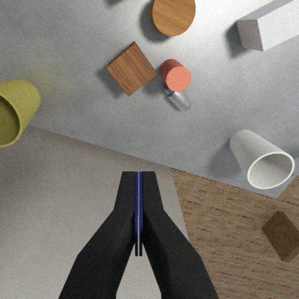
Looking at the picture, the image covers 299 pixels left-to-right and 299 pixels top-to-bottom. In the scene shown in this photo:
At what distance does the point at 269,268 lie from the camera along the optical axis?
1917 mm

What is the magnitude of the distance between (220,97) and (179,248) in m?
0.331

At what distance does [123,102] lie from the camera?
1.175 feet

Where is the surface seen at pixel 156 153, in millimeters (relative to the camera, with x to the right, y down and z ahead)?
(11, 7, 411)

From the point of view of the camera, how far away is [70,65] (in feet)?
1.064

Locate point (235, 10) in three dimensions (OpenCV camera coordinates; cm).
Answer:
(11.7, -19.0, 30.6)

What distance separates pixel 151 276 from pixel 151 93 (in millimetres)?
517

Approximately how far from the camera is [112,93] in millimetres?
350

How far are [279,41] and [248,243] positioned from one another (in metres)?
1.798

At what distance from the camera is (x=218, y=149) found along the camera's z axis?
0.416 m

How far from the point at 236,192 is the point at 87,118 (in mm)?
1329

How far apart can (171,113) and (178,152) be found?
0.081 metres

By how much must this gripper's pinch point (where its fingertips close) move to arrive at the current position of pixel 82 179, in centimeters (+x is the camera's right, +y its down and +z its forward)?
(-25.8, 9.4, 72.0)

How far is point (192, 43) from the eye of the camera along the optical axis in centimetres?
32.3

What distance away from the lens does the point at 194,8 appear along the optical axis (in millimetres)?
267

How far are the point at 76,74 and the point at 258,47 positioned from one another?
0.837 ft

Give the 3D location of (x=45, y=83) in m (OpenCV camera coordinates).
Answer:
(-0.164, -0.104, 0.334)

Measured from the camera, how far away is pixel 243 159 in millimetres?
344

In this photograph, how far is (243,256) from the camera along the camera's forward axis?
1816mm
